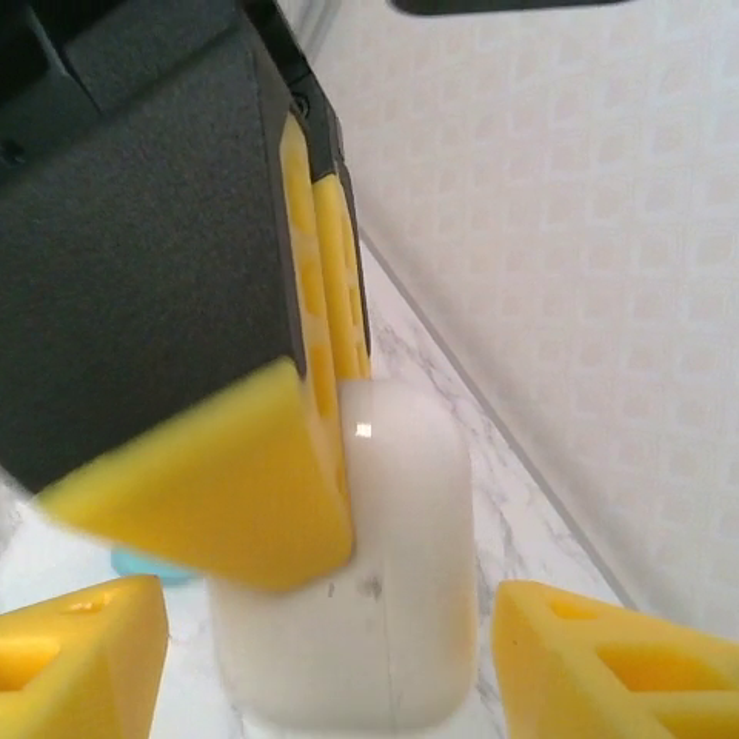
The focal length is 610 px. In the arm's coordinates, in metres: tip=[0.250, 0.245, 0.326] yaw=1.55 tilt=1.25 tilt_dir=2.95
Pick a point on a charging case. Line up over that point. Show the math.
Charging case: pixel (365, 650)
Where the gripper would land: (329, 605)
Gap right in the picture ~ 0.007 m
Gap up in the picture ~ -0.005 m
Picture right, in the arm's axes = (cos(yaw), sin(yaw)) = (cos(1.55), sin(1.55)) = (0.021, 1.000)
Picture up, in the arm's axes = (-sin(yaw), cos(yaw)) = (-1.000, 0.021)
Move = gap right * picture right + gap up * picture up = 0.007 * (0.021, 1.000) + (-0.005) * (-1.000, 0.021) = (0.005, 0.007) m
Goal = tip + move = (0.250, 0.245) + (0.005, 0.007) = (0.255, 0.252) m
Length of the move = sqrt(0.005**2 + 0.007**2) = 0.009 m
Lined up before moving (within 0.02 m)? 0.009 < 0.02, so yes
